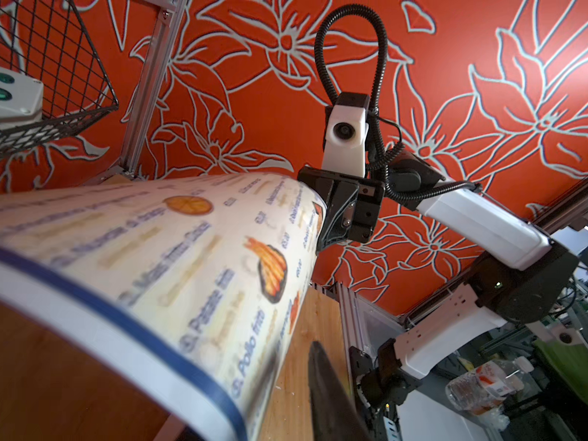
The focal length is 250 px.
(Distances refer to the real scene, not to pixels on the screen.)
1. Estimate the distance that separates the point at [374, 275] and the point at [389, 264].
6.2 centimetres
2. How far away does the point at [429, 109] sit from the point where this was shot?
58.2 centimetres
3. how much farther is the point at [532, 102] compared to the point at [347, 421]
50.2 centimetres
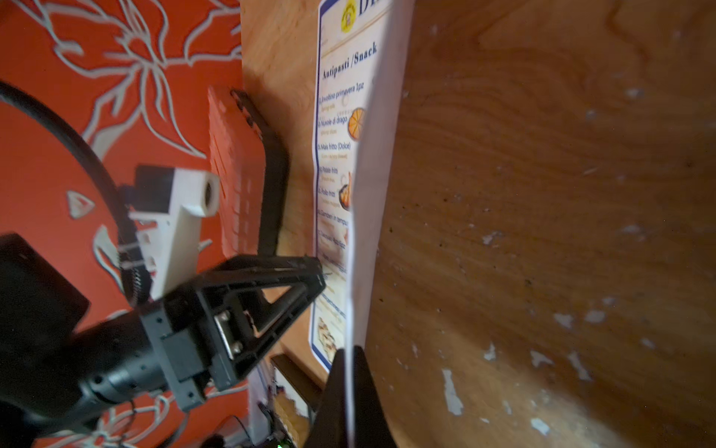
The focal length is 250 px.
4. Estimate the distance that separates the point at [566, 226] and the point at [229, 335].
17.7 centimetres
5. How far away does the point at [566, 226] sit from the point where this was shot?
8.0 centimetres
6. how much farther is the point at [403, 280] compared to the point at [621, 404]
7.1 centimetres
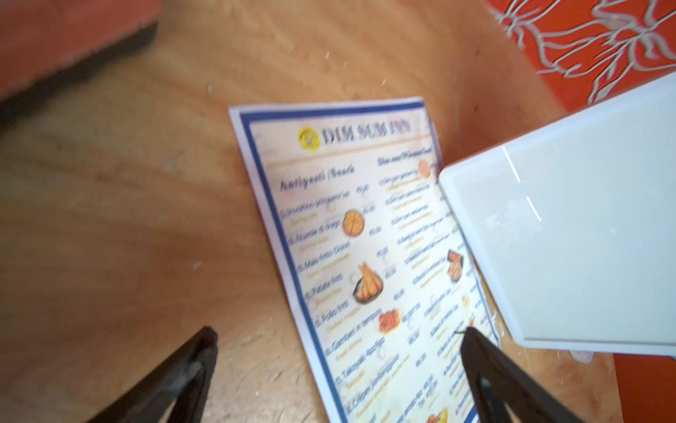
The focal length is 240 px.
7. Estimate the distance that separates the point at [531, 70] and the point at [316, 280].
62.8 centimetres
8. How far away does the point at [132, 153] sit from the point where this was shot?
12.1 centimetres
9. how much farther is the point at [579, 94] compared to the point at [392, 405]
41.2 centimetres
